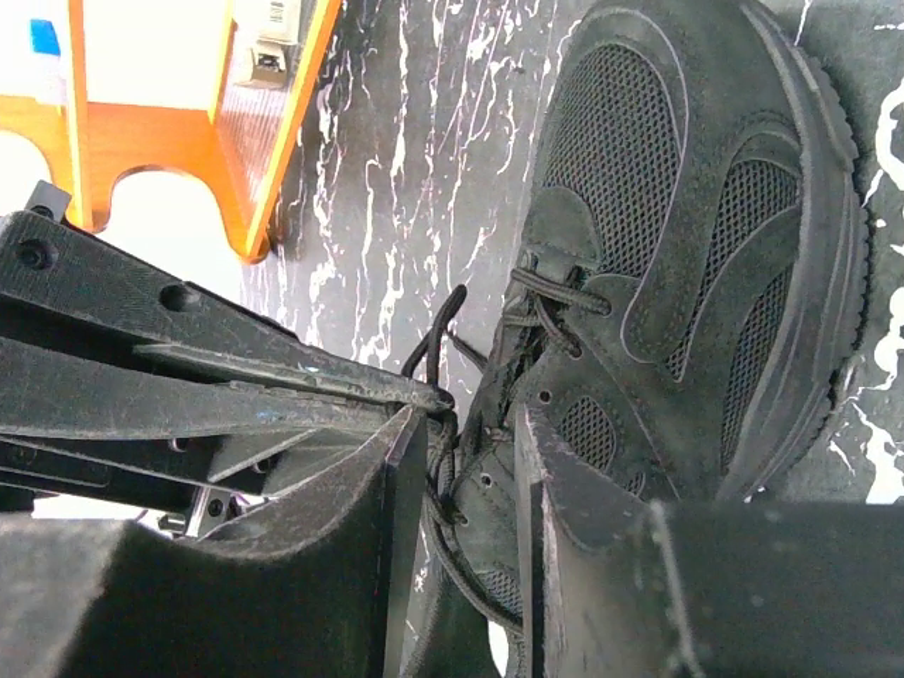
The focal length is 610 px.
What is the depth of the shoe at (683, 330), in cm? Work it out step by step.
Actual size ≈ 10.0 cm
Edges: (511, 281), (834, 374)
Apparent size = √((834 - 511)² + (374 - 281)²) = 336 px
Distance from the camera = focal length × actual size / apparent size = 610 × 10.0 / 336 = 18.2 cm
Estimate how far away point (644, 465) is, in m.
0.175
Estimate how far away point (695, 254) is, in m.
0.161
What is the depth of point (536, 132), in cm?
28.4
